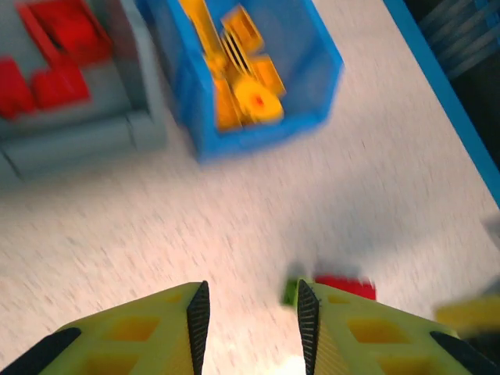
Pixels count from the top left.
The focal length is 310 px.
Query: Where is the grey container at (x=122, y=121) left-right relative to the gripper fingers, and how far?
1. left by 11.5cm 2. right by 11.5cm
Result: 1.
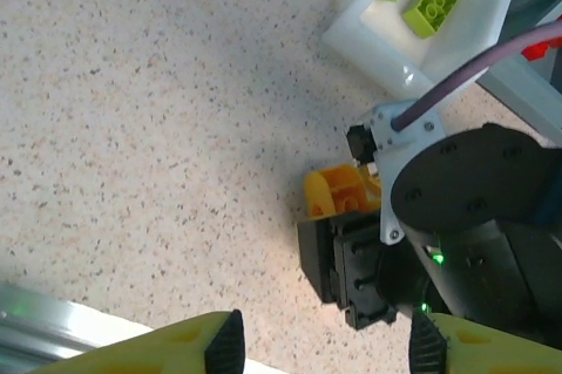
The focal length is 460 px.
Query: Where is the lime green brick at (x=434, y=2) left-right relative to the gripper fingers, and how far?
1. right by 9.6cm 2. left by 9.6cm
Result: 1.
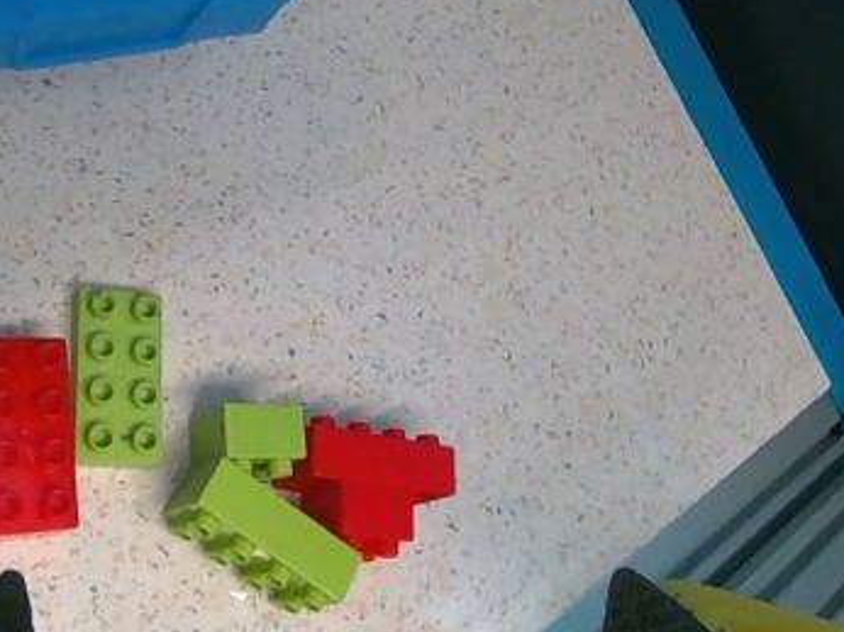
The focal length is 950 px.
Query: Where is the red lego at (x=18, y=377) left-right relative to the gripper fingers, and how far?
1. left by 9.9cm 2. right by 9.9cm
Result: 1.
